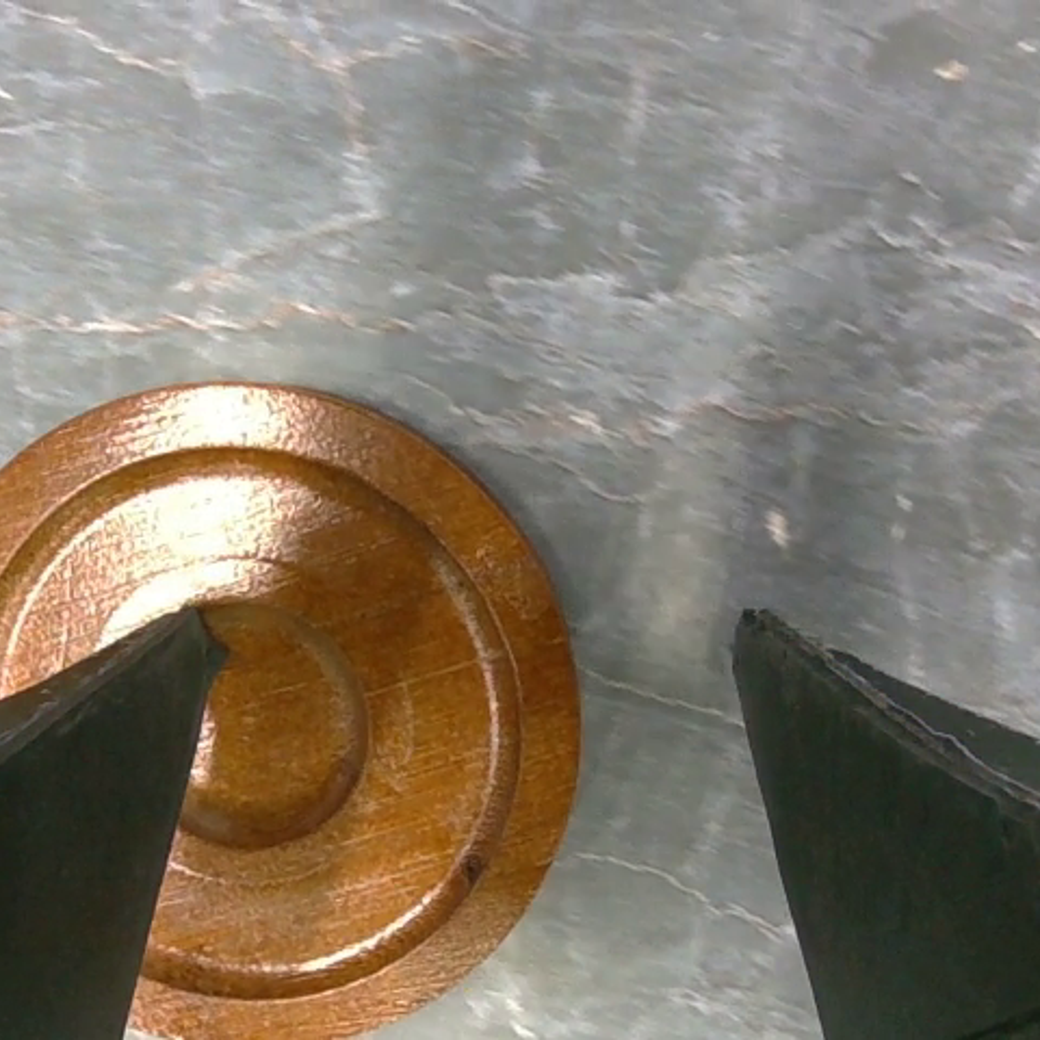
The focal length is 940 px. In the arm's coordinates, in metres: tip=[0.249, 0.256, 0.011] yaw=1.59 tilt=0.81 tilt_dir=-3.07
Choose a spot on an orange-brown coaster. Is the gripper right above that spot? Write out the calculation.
Orange-brown coaster: pixel (386, 653)
Going straight down, the gripper lands at: (467, 624)
Gap right in the image ~ -0.013 m
Gap up in the image ~ -0.005 m
Image right, in the arm's axes = (cos(yaw), sin(yaw)) = (cos(1.59), sin(1.59)) = (-0.019, 1.000)
Image up, in the arm's axes = (-sin(yaw), cos(yaw)) = (-1.000, -0.019)
Move = gap right * image right + gap up * image up = -0.013 * (-0.019, 1.000) + (-0.005) * (-1.000, -0.019) = (0.005, -0.013) m
Target = tip + move = (0.249, 0.256) + (0.005, -0.013) = (0.254, 0.243) m
Distance to move = sqrt(0.005**2 + (-0.013)**2) = 0.014 m
Lined up (within 0.02 m)? 0.014 < 0.02, so yes
